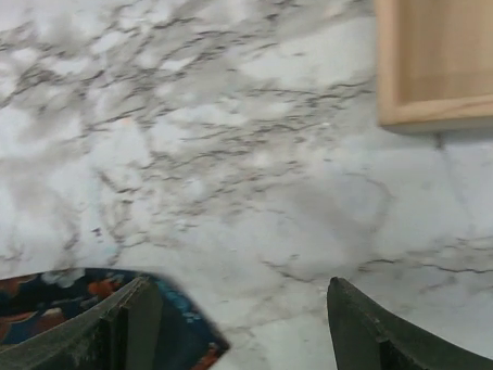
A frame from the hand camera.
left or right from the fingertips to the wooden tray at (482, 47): Right
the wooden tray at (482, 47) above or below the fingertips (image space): Above
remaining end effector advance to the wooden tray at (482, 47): 73 mm
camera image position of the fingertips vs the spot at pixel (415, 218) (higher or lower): Lower
